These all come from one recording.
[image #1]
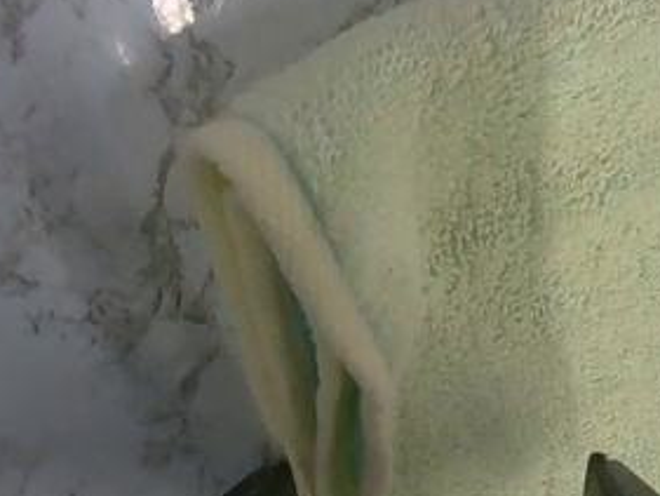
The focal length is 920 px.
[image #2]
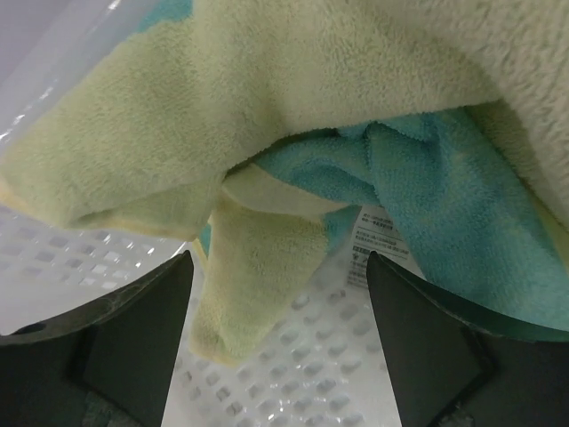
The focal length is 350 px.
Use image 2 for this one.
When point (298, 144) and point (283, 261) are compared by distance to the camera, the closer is point (298, 144).
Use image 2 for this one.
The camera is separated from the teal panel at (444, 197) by 0.105 meters.
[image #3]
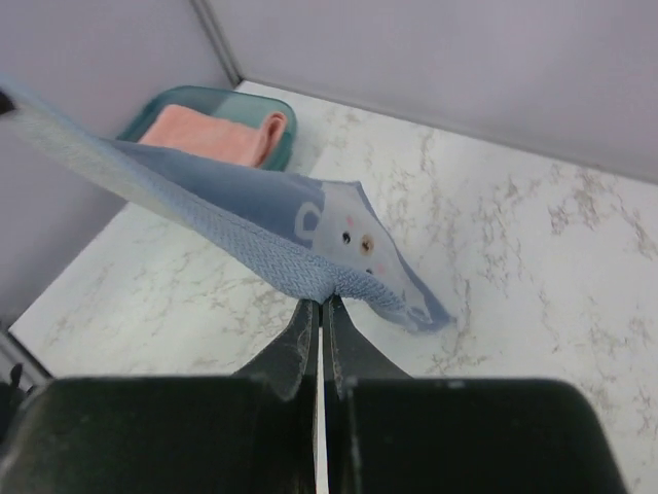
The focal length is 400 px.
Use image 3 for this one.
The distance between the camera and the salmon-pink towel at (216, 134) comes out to 0.823 meters.
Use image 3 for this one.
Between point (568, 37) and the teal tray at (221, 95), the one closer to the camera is point (568, 37).
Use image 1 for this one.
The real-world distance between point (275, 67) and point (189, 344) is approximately 0.040 meters.
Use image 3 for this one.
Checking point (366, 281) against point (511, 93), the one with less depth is point (366, 281).
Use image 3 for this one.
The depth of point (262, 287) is 0.638 meters.
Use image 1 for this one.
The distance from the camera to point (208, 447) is 0.142 meters.
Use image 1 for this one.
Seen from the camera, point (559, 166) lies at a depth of 0.129 meters.
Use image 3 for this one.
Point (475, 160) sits 0.673 meters from the camera.
